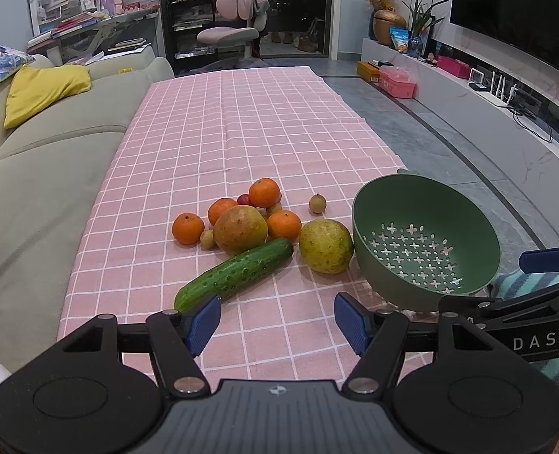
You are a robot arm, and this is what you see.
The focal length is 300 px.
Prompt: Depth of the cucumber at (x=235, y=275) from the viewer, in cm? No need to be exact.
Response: The depth is 32 cm.

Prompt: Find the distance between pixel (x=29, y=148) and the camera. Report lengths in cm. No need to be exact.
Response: Its depth is about 67 cm.

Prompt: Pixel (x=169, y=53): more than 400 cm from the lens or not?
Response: No

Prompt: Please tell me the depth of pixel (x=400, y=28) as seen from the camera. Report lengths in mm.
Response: Roughly 1985 mm from the viewpoint.

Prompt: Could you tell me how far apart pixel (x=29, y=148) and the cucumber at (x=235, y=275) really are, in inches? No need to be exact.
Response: It comes to 35 in.

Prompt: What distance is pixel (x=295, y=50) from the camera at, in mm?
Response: Estimated at 3096 mm.

